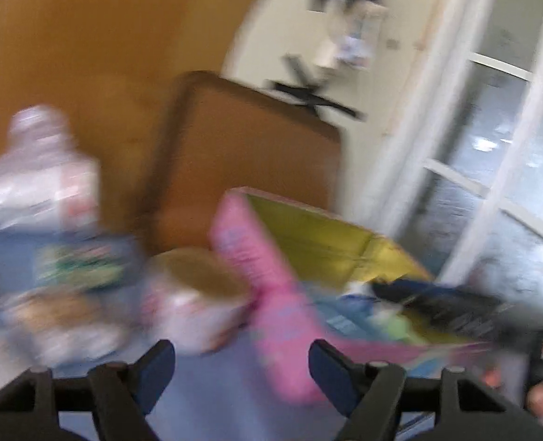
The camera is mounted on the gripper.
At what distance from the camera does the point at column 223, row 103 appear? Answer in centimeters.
Roughly 45.2 cm.
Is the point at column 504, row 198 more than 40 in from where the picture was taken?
No.
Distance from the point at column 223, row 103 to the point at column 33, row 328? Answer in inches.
Somewhere around 14.3 in.
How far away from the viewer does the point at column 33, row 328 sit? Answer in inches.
The point at column 33, row 328 sits about 7.4 in away.
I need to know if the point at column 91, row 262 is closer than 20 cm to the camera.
No.
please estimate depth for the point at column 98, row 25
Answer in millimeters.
334 mm from the camera.
